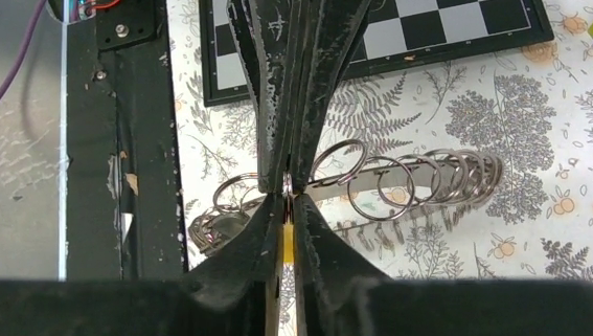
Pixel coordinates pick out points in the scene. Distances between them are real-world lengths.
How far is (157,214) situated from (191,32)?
0.642 feet

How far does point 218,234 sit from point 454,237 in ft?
0.67

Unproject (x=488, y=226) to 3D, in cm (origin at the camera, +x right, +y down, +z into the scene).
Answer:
(15.7, 4.7, 37.2)

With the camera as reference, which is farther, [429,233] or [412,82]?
[412,82]

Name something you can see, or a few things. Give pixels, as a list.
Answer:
- keyring [469, 176]
- yellow key [288, 245]

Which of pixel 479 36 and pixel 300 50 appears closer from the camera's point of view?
pixel 300 50

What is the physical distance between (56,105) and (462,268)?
440 millimetres

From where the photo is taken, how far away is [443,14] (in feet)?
1.33

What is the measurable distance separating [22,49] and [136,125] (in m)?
0.18

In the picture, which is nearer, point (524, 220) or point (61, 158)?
point (524, 220)

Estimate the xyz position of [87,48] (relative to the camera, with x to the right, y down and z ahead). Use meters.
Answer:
(-0.235, -0.134, 0.498)

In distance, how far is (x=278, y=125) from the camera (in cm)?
13.1

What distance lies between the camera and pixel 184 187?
0.43 m

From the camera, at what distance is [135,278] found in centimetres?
41.9

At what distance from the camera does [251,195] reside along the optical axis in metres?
0.42

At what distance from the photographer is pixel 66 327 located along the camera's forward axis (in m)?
0.03

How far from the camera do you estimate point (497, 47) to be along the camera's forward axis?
39.0 centimetres

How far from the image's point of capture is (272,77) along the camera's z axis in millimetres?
126
